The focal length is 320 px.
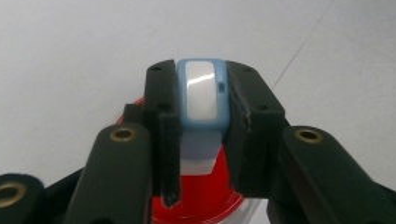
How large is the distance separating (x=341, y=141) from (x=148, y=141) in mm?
146

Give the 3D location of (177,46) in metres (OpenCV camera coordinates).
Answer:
(-0.014, -0.044, 0.211)

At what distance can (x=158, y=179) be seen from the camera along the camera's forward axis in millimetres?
91

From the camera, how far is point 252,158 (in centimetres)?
9.0

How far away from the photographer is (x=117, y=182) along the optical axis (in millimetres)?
63

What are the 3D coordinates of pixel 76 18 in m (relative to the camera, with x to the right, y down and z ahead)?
(-0.084, -0.065, 0.214)

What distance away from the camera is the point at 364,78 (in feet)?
0.704

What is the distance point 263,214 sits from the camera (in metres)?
0.161

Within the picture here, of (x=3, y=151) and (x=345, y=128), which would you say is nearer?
(x=3, y=151)

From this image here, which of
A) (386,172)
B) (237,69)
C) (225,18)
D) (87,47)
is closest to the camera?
(237,69)

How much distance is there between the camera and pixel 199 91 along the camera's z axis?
0.105 metres

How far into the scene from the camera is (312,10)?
9.54 inches

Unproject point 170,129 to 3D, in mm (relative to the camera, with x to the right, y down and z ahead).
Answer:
(-8, 5, 86)

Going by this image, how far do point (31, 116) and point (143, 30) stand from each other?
0.301ft

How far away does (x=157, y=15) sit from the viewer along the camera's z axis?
0.223m

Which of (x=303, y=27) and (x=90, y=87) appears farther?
(x=303, y=27)

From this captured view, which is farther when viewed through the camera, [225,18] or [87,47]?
[225,18]

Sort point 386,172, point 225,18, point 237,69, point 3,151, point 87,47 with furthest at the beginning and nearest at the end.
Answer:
point 225,18
point 87,47
point 386,172
point 3,151
point 237,69

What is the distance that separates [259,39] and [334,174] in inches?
6.58

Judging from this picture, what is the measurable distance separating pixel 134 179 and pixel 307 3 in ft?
0.740

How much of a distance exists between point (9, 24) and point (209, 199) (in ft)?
0.576

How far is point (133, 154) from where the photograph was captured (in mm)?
72

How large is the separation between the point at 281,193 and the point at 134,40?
0.515 feet
